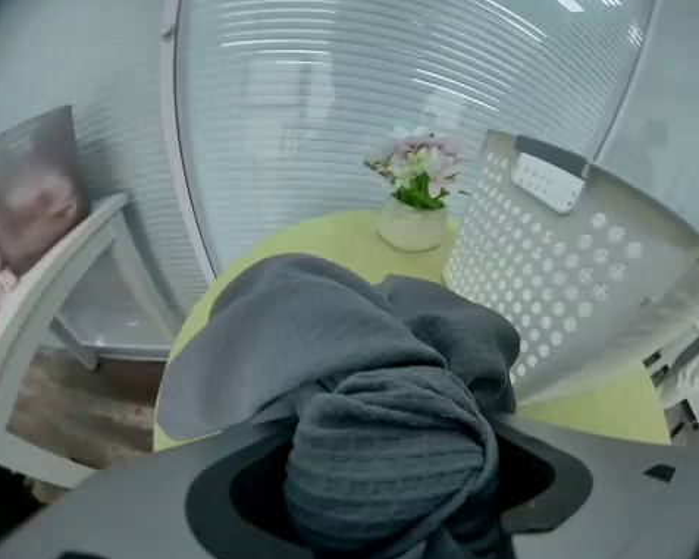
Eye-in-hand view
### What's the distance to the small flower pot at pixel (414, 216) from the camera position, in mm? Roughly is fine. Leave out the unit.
334

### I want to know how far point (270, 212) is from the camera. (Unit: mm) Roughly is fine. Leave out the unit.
552

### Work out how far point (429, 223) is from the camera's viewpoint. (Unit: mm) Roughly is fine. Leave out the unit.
344

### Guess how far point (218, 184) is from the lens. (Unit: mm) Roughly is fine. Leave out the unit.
491

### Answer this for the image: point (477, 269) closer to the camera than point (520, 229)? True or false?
false

